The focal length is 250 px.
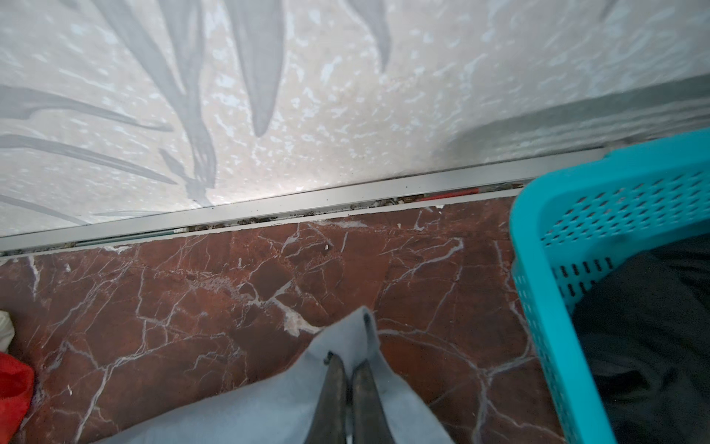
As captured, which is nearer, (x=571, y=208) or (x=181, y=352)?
(x=571, y=208)

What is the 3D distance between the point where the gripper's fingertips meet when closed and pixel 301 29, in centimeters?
16.0

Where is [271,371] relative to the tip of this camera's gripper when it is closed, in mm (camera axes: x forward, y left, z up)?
(156, 74, -89)

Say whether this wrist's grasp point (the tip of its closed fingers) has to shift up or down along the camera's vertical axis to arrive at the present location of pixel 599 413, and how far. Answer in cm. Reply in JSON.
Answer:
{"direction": "down", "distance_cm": 3.2}

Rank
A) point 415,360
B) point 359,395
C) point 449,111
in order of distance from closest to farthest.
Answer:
point 359,395 < point 449,111 < point 415,360

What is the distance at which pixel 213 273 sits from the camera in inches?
11.38

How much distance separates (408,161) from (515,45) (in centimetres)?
12.9

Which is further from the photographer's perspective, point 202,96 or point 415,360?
point 415,360

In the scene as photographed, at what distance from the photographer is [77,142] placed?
0.21 metres

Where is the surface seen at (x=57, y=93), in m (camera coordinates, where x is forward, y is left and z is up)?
(0.166, 0.193, 0.081)

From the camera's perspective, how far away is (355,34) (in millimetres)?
144

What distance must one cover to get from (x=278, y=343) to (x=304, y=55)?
239 millimetres

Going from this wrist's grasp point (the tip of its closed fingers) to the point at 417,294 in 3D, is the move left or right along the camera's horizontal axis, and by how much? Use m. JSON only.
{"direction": "right", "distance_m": 0.070}

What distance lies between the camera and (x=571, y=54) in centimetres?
16.5

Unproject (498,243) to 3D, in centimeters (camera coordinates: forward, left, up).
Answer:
(23.9, -14.6, -1.8)

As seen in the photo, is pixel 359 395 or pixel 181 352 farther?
pixel 181 352

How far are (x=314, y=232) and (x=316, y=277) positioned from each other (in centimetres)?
4.6

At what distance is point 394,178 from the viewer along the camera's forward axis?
0.30 m

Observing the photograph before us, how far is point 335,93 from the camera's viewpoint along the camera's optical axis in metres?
0.18

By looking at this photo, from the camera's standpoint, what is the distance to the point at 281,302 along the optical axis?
0.27 m

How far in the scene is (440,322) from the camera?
0.763ft

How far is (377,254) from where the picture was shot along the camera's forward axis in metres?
0.26

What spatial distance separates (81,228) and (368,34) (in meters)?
0.47

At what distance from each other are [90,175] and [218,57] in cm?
22.0

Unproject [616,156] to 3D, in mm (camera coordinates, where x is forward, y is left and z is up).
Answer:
(143, -155, 36)

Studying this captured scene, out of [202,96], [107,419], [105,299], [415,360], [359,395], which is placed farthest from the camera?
[105,299]

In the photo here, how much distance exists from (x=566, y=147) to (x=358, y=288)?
260mm
